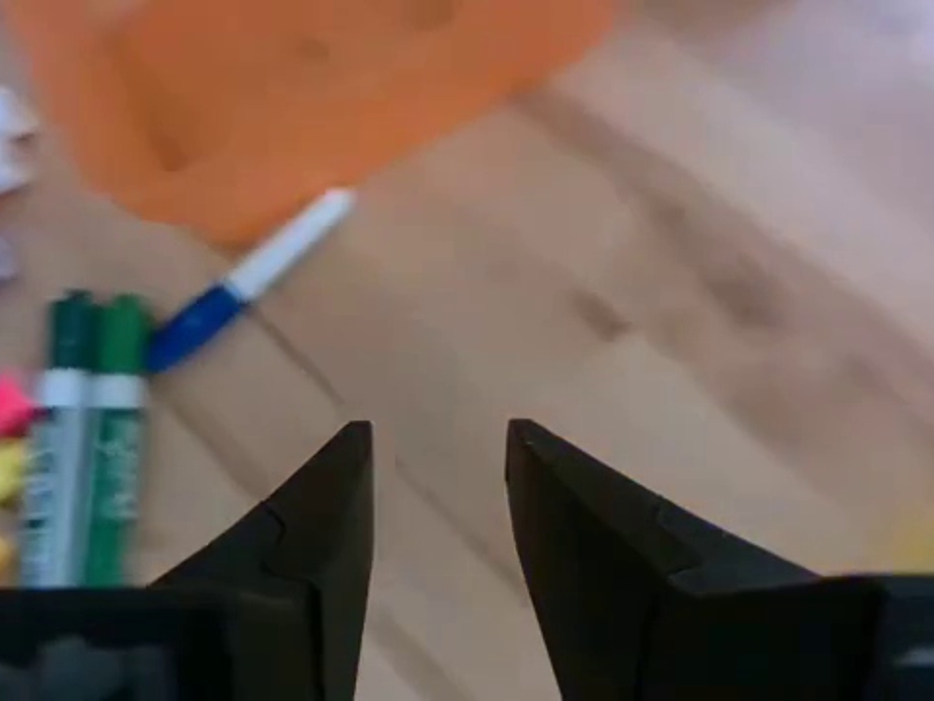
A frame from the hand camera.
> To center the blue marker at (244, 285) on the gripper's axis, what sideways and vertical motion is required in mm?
Left by 62 mm, up by 1 mm
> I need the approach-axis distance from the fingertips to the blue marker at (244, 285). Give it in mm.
Roughly 114 mm
